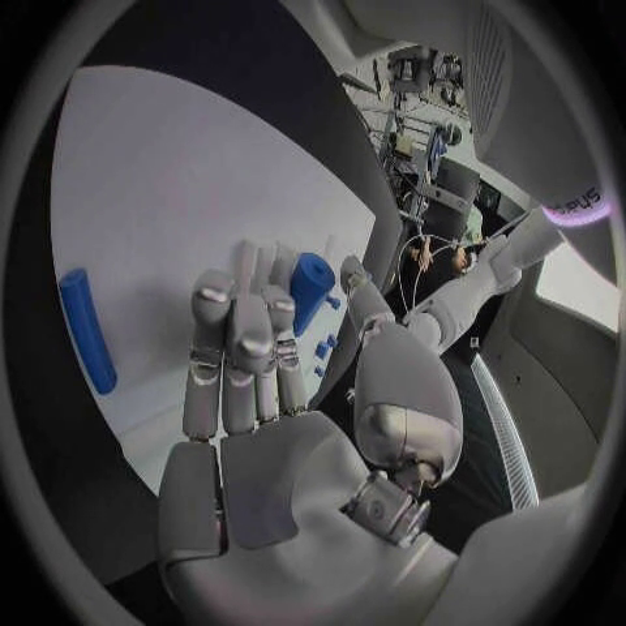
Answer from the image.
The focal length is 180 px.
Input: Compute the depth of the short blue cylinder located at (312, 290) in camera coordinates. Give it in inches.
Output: 5.6 inches
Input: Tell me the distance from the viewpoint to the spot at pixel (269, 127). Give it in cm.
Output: 9.1 centimeters
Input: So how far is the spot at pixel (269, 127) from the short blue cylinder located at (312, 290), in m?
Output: 0.103 meters
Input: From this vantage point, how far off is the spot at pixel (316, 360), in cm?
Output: 34.4 centimeters
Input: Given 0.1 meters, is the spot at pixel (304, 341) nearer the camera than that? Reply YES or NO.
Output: NO
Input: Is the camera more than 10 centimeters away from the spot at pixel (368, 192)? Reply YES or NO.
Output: YES
